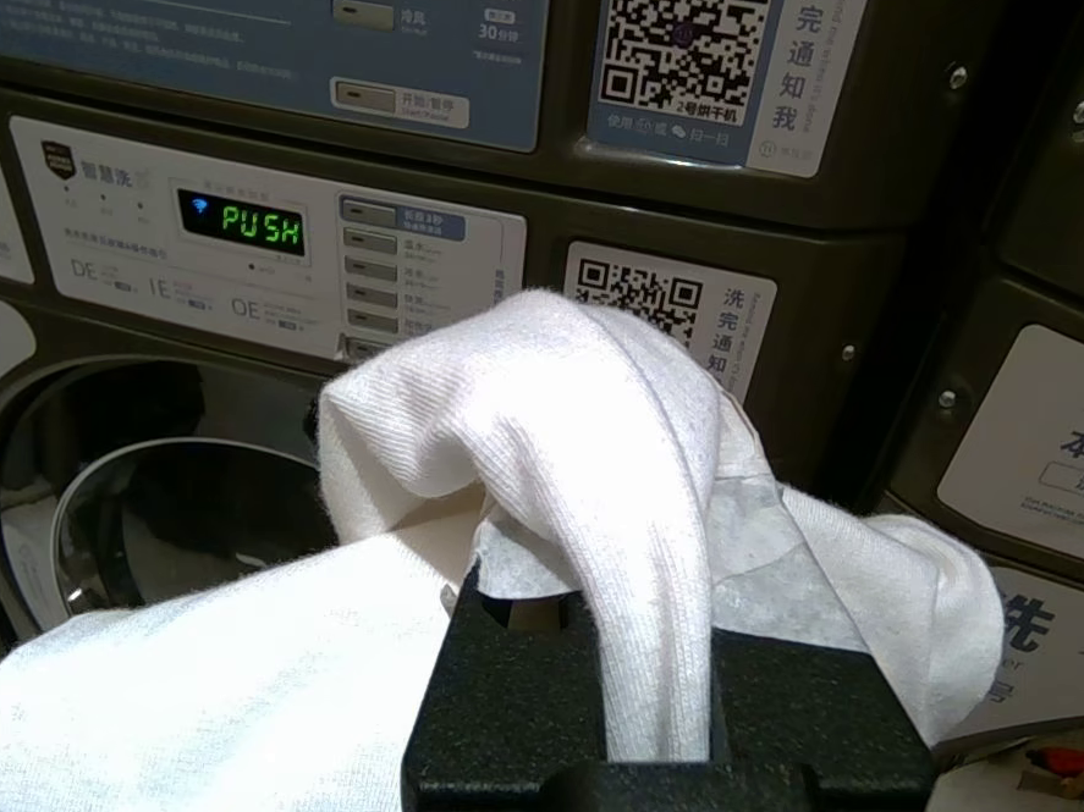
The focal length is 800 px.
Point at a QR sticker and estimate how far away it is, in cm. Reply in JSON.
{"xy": [687, 16], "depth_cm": 30.6}
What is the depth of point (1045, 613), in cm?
39.9
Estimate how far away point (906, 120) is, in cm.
32.4
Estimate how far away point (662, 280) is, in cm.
37.6
